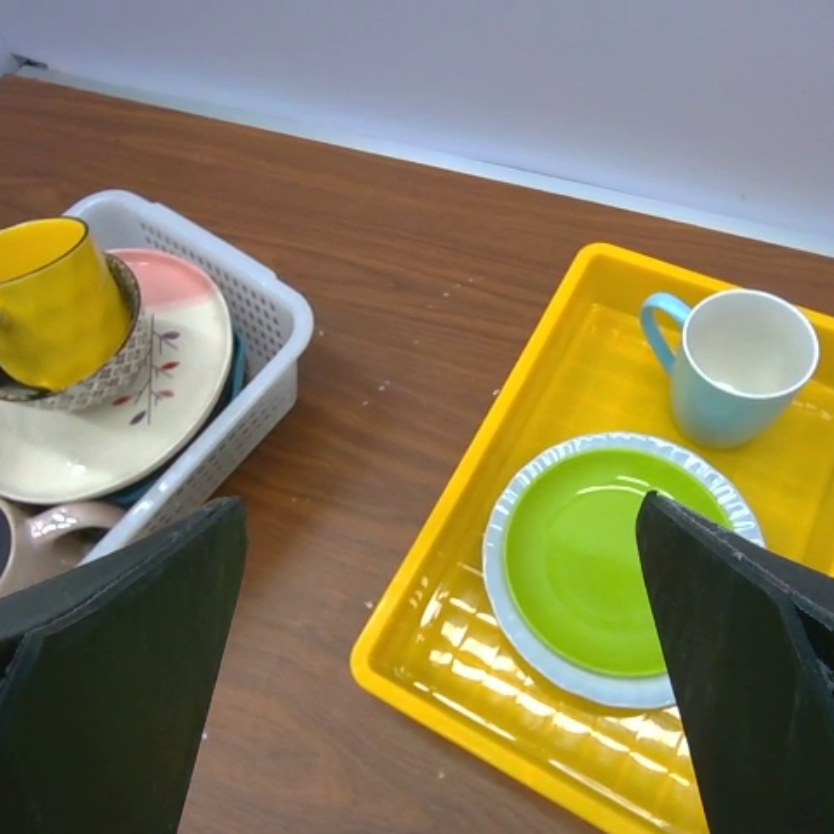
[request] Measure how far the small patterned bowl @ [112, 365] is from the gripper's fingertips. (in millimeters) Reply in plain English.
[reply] 334 mm, roughly.
